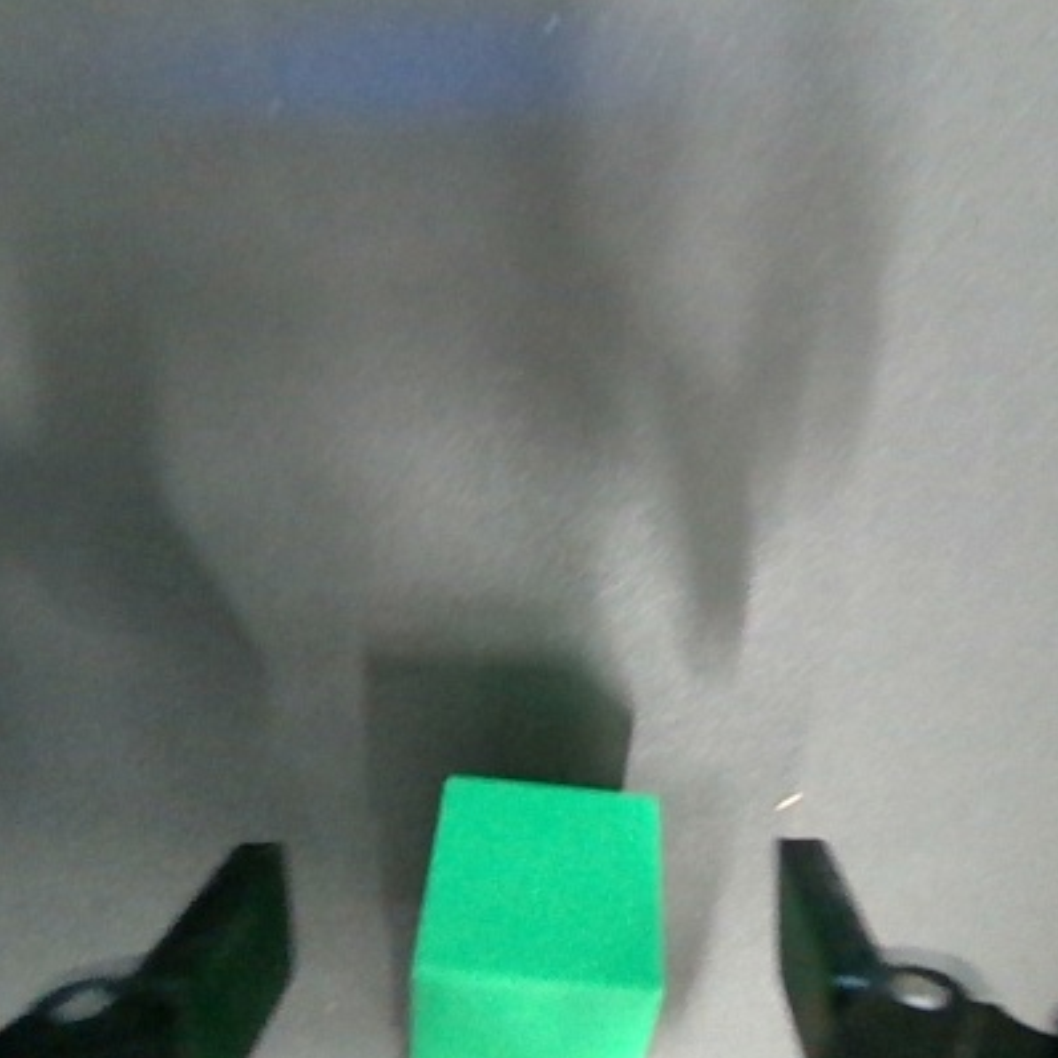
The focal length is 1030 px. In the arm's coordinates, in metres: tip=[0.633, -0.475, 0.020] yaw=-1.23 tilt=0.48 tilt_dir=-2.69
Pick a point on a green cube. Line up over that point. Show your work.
Green cube: at (540, 976)
Spot straight below the gripper: (533, 924)
Offset right in the image: about 0.002 m
Offset up in the image: about 0.020 m (measured parallel to the ground, though from here the point appears below the landing spot)
Image right, in the arm's axes = (cos(yaw), sin(yaw)) = (cos(-1.23), sin(-1.23)) = (0.334, -0.942)
Image up, in the arm's axes = (-sin(yaw), cos(yaw)) = (0.942, 0.334)
Move = offset right * image right + offset up * image up = 0.002 * (0.334, -0.942) + 0.020 * (0.942, 0.334) = (0.020, 0.005) m
New position = tip + move = (0.633, -0.475) + (0.020, 0.005) = (0.653, -0.470) m
Distance to move = sqrt(0.020^2 + 0.005^2) = 0.021 m
Lined up before moving (within 0.02 m)? 0.021 >= 0.02, so no
